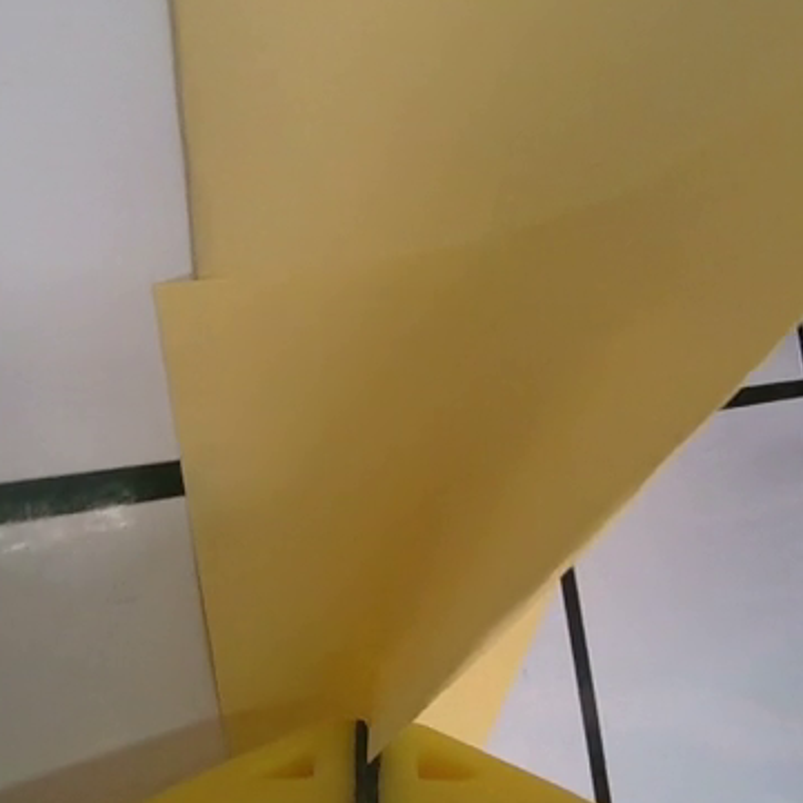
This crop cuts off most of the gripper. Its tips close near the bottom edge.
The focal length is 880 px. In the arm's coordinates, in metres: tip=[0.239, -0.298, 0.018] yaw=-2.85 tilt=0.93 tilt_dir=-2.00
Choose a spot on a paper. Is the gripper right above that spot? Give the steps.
Paper: pixel (532, 170)
Spot straight below the gripper: (306, 756)
Offset right in the image ≈ 0.022 m
Offset up in the image ≈ 0.073 m
Image right, in the arm's axes = (cos(yaw), sin(yaw)) = (cos(-2.85), sin(-2.85)) = (-0.958, -0.287)
Image up, in the arm's axes = (-sin(yaw), cos(yaw)) = (0.287, -0.958)
Move = offset right × image right + offset up × image up = 0.022 × (-0.958, -0.287) + 0.073 × (0.287, -0.958) = (0.000, -0.076) m
New position = tip + move = (0.239, -0.298) + (0.000, -0.076) = (0.239, -0.374) m
Distance to move = √(0.000² + (-0.076)²) = 0.076 m
Lined up (within 0.02 m)? 0.076 ≥ 0.02, so no
